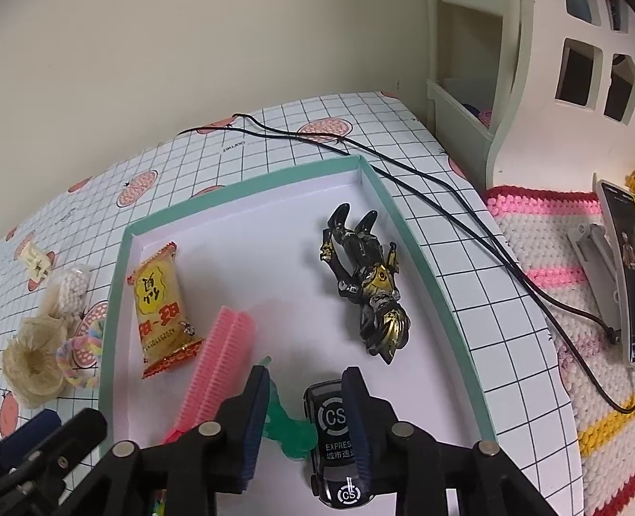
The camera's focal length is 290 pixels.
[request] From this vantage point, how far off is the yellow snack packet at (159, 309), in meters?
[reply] 0.177 m.
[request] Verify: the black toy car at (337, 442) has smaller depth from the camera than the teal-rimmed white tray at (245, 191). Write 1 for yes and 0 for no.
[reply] 1
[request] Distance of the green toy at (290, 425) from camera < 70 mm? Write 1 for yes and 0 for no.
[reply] 0
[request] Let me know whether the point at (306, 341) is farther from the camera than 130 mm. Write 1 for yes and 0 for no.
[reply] 1
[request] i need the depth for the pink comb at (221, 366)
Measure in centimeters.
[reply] 15.2 cm.
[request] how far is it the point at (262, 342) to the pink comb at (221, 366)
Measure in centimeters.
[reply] 3.7 cm.
